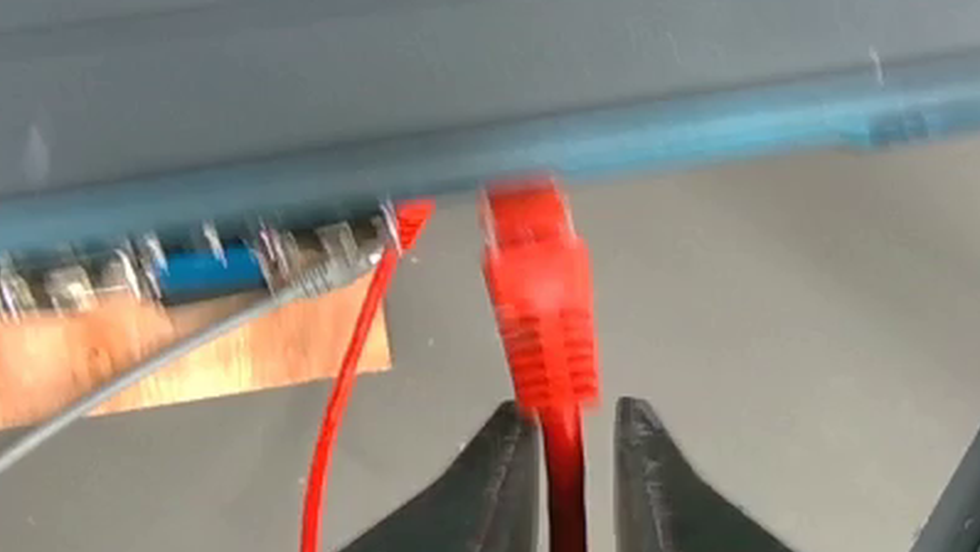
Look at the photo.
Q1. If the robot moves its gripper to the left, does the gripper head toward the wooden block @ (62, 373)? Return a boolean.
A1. true

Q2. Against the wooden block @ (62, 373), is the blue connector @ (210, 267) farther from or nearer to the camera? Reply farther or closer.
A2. closer

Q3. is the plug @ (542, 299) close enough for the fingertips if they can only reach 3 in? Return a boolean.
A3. true

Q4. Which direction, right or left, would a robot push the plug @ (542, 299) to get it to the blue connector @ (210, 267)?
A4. left

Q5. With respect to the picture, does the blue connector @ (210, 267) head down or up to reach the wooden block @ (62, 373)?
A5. down

